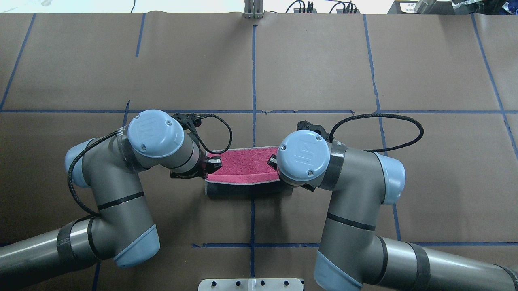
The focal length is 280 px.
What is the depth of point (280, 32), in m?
1.02
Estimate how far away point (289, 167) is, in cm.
41.7
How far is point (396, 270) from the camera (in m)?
0.41
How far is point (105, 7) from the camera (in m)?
1.19
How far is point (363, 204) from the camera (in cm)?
42.0
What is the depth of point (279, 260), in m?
0.74
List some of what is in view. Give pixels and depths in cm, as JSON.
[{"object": "black flat box", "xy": [398, 7], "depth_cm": 110.9}, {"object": "aluminium frame post", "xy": [253, 9], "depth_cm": 98.9}, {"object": "silver metal cylinder", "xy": [423, 7], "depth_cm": 107.9}]
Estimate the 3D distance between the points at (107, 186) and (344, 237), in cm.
37.6
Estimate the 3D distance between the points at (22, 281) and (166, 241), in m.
0.35
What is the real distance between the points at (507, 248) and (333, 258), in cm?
66.3
